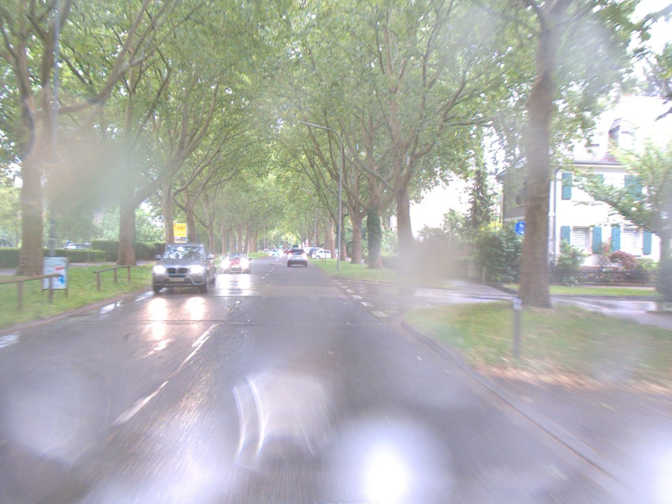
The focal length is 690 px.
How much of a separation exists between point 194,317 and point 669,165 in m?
25.2

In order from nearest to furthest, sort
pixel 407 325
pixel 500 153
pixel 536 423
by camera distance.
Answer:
1. pixel 536 423
2. pixel 407 325
3. pixel 500 153

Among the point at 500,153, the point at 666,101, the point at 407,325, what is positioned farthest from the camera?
the point at 500,153

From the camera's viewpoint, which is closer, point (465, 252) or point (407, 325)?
point (407, 325)

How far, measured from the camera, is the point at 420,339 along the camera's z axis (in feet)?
39.5

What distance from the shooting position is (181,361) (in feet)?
30.2

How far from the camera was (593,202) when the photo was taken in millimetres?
34890

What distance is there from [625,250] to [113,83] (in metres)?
29.0

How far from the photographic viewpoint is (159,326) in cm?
1301

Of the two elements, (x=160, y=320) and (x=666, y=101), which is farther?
(x=666, y=101)

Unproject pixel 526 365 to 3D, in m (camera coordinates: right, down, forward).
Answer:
(2.41, 1.36, 8.85)

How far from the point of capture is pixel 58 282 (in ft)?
63.1

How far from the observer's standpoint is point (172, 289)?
23665 millimetres

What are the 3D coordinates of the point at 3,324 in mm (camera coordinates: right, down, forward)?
(-6244, 1303, 12883)

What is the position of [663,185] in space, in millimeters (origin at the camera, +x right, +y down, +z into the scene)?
(14968, -2882, 32128)

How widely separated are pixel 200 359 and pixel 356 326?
197 inches

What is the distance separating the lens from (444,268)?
159 feet

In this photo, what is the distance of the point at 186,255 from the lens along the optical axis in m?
23.8

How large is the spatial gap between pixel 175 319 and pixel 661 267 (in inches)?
599

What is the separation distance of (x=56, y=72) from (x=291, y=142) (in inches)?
2102

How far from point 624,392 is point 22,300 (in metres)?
12.9

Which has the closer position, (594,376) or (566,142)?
(594,376)

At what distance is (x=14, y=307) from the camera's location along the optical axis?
15.5 m
